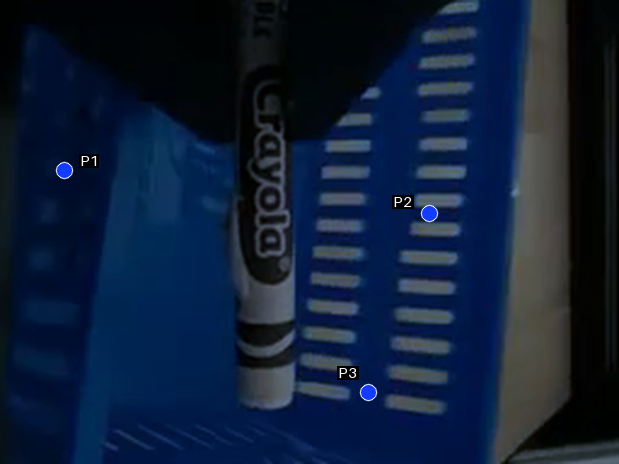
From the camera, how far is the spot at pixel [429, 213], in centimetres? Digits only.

18.9

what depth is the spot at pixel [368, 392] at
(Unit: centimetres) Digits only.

18.8

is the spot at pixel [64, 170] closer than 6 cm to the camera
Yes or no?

No.

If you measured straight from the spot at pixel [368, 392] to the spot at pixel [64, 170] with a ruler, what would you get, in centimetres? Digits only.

10.8

